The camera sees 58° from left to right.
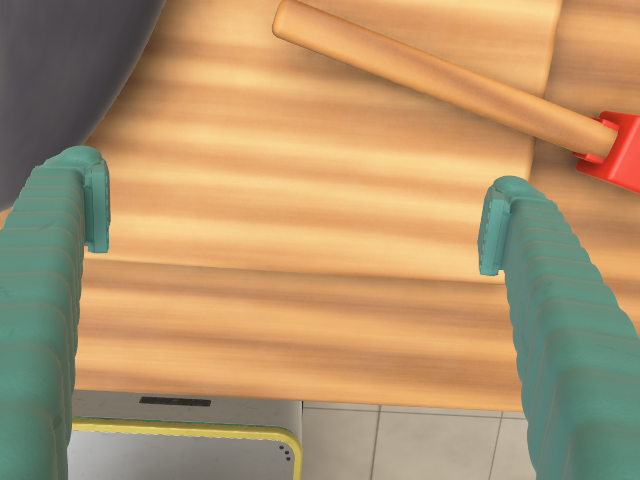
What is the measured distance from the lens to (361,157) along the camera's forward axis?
0.453 meters

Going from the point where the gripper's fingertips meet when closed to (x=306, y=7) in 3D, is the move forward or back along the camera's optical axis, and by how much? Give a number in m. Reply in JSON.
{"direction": "forward", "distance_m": 0.075}

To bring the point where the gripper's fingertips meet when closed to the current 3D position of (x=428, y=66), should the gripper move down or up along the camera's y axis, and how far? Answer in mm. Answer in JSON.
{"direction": "up", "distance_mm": 103}

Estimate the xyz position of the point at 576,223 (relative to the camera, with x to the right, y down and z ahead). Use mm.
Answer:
(224, -14, 500)

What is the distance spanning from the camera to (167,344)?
52.3 centimetres

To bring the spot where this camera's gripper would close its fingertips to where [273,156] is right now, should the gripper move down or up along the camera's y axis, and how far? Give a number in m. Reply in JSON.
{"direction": "up", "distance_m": 0.047}

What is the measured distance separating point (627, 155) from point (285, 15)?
0.271 metres

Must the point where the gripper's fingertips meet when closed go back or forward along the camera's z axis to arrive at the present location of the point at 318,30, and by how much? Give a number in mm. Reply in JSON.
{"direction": "forward", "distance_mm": 79}

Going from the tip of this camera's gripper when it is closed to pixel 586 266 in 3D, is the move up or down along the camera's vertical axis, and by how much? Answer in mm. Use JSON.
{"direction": "down", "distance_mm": 27}

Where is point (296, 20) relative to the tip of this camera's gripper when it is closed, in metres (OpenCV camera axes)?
(-0.005, -0.127, 0.075)

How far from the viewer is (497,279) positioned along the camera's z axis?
48.8cm

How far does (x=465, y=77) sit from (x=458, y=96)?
0.045ft

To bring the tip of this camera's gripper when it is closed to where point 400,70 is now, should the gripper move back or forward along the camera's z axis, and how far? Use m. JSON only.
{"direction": "forward", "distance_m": 0.095}

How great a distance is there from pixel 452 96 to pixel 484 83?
0.081 ft

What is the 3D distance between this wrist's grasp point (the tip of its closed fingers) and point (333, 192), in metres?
0.161

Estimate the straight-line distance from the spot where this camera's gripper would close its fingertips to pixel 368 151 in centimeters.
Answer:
16.6

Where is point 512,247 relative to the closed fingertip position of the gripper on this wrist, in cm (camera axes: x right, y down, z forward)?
(9.1, 2.2, -6.4)

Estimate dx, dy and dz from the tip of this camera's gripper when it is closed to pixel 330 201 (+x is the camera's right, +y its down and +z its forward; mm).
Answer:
(19, -13, 161)

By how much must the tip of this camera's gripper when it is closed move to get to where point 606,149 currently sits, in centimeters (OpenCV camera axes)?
(23.0, -5.1, 13.4)

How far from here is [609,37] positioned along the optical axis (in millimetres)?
455
